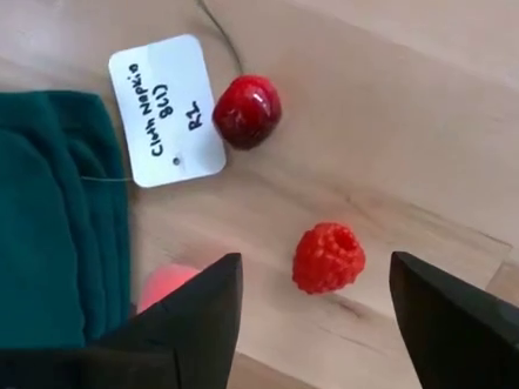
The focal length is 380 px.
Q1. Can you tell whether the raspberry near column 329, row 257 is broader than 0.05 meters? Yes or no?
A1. no

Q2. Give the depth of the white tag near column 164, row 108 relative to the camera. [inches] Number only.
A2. 5.5

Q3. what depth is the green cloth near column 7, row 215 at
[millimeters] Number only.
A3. 151

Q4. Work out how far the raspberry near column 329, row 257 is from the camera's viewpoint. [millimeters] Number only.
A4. 126

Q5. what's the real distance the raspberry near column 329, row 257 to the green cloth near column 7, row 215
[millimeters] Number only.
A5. 129

